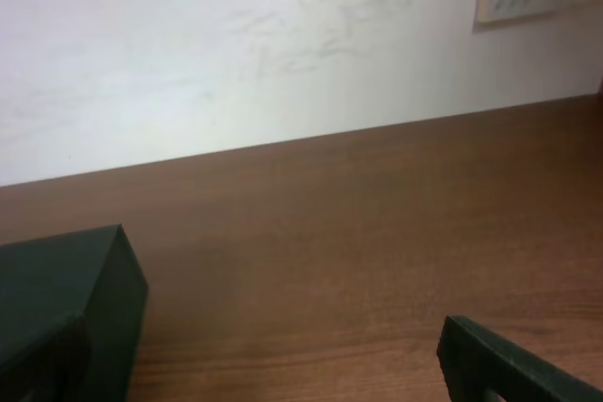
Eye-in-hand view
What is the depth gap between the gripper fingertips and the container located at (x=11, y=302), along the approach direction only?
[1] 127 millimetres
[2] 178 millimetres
1
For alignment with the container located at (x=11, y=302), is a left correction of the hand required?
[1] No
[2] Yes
2
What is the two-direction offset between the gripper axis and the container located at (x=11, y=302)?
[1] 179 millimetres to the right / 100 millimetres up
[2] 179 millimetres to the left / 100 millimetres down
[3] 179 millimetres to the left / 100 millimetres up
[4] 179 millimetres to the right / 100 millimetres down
2
